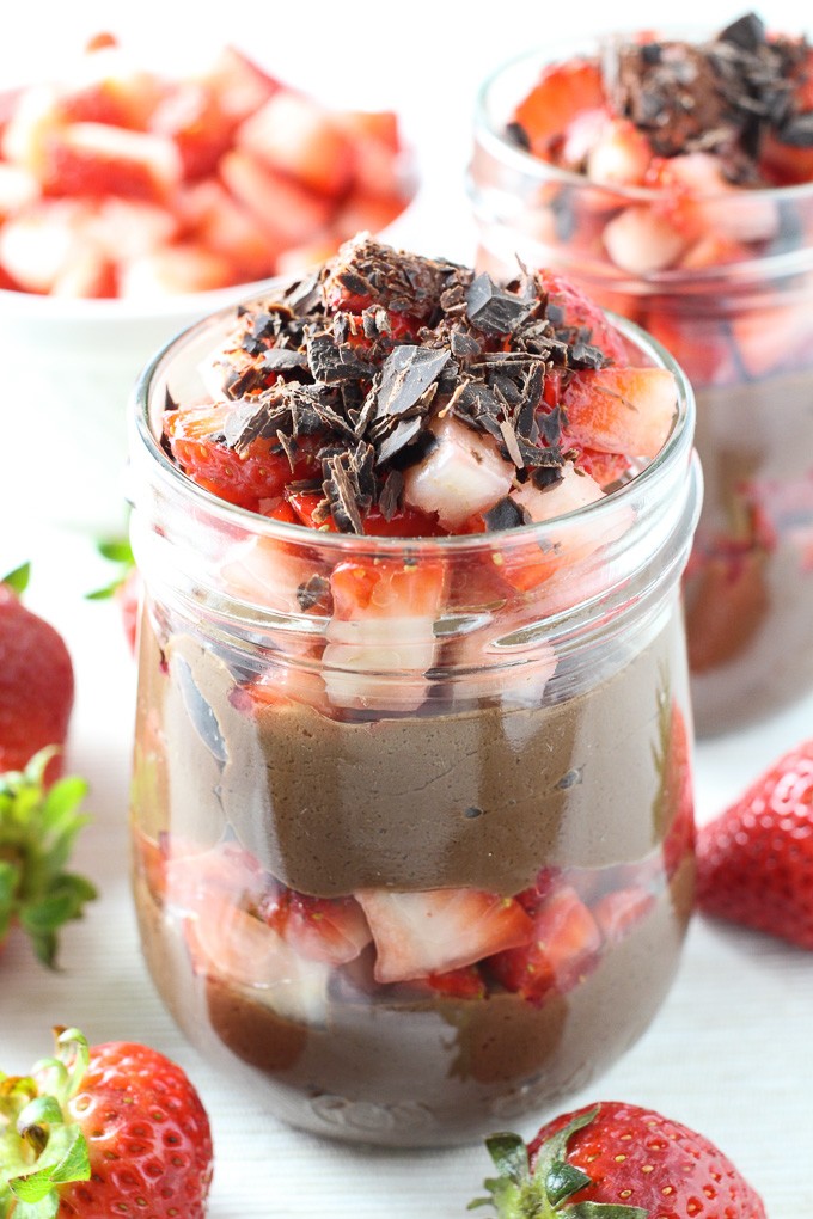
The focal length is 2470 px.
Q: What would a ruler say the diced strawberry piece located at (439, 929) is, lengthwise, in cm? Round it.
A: My estimate is 2cm.
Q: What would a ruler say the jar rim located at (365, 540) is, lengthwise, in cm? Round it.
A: My estimate is 8cm.
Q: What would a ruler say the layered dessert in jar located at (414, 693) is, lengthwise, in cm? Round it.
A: My estimate is 13cm.
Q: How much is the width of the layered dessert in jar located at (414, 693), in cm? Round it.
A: Approximately 8cm.
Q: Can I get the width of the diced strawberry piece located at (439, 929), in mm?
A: Just about 12mm.
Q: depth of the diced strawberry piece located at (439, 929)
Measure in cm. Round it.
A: Around 35cm.
